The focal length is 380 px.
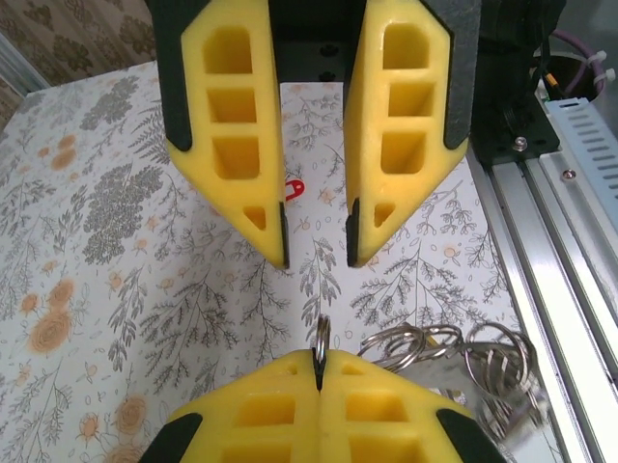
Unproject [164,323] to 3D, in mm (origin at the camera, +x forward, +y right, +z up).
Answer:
(350, -138, -86)

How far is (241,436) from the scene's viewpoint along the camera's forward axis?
58 millimetres

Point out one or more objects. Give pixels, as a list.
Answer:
- keyring (321, 338)

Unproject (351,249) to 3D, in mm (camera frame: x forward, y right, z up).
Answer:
(97, 10, -4)

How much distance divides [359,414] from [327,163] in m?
0.356

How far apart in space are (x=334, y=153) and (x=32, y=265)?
0.376 m

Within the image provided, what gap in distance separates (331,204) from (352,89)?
0.896ft

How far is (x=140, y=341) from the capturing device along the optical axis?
345mm

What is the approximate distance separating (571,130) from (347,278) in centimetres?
26.0

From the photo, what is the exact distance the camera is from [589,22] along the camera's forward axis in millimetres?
433

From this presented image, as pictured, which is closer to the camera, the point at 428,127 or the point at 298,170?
the point at 428,127

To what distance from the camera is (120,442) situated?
29.9 centimetres

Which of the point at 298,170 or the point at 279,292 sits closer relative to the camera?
the point at 279,292

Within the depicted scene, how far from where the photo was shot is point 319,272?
1.116 feet

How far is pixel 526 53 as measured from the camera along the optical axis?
13.12 inches

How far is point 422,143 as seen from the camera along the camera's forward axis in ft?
0.294

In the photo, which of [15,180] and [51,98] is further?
[51,98]

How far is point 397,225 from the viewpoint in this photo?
0.091 metres
